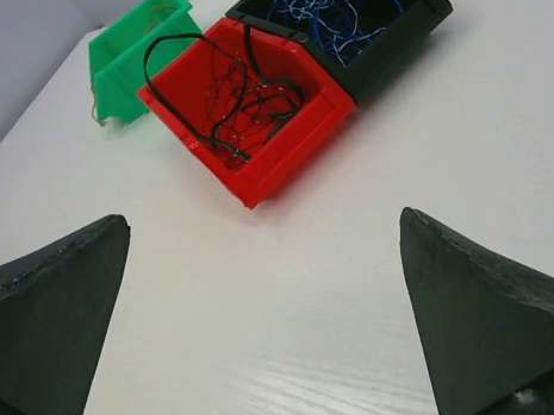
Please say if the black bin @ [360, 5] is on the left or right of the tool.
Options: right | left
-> right
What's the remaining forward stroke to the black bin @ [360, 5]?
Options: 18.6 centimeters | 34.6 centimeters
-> 34.6 centimeters
